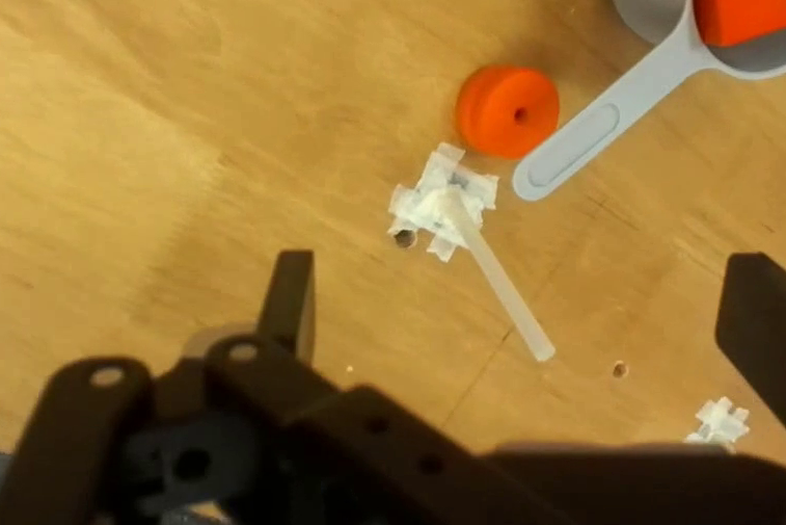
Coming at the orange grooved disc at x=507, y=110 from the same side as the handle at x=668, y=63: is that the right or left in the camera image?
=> right
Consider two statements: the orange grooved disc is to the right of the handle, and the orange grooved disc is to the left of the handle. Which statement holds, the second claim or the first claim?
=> the second claim
